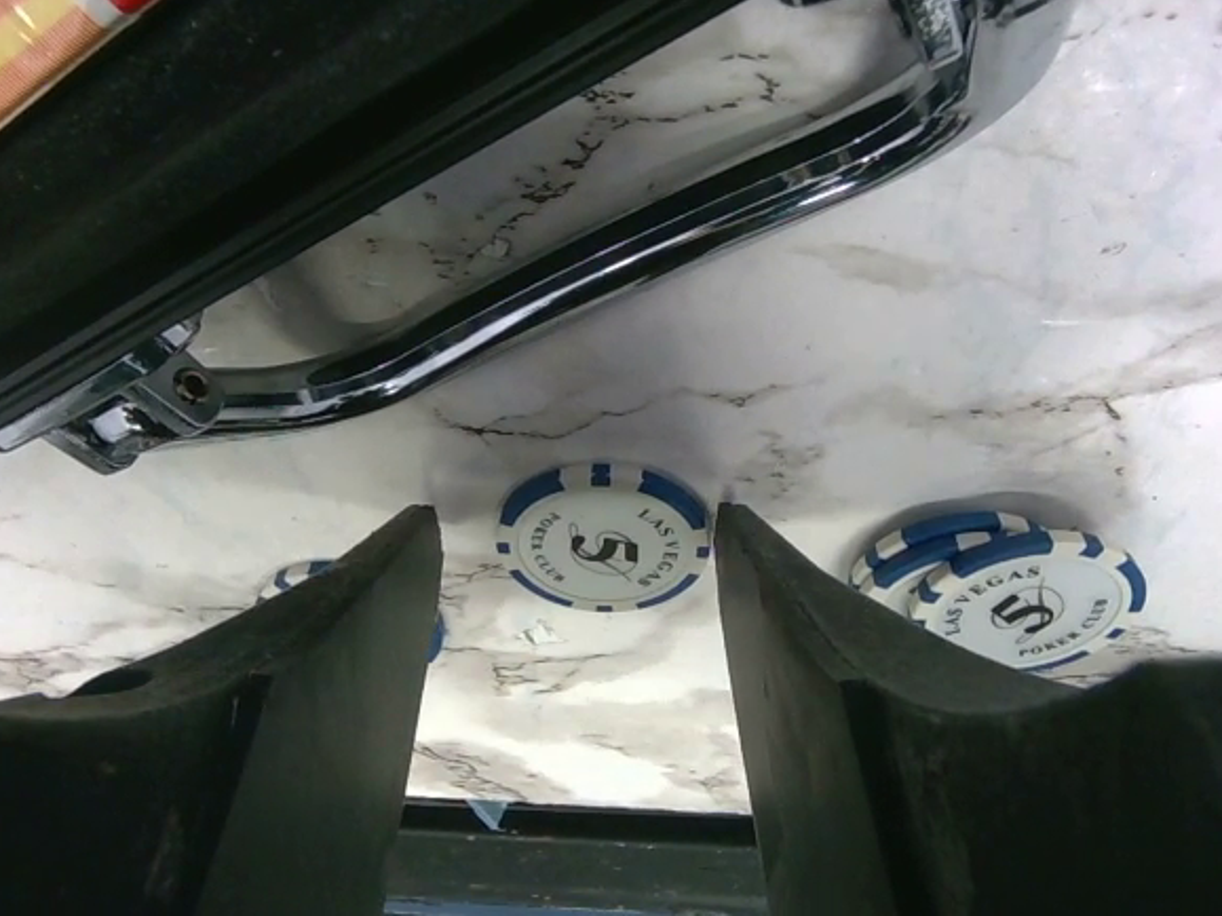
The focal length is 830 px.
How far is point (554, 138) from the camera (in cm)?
10.6
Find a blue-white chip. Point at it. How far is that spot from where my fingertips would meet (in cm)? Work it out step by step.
Where the fingertips would meet: at (577, 523), depth ≈ 14.9 cm
Blue-white chip: at (1035, 600), depth ≈ 14.6 cm
Ahead = object depth - fingertip depth = 14.6 - 14.9 = -0.3 cm
Right of the fingertips ≈ 8.1 cm
Down from the fingertips ≈ 1.3 cm
Distance = sqrt(ahead^2 + right^2 + down^2) = sqrt((-0.3)^2 + 8.1^2 + 1.3^2) = 8.2 cm
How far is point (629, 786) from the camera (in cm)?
22.9
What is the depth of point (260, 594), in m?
0.172
